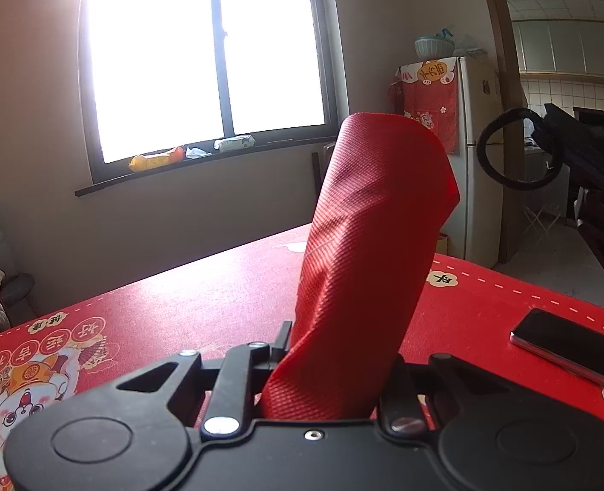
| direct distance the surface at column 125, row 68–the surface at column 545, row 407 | 5.3 feet |
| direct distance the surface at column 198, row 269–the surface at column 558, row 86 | 12.7 feet |
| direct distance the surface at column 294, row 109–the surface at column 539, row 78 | 9.8 feet |
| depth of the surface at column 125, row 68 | 3.7 feet |
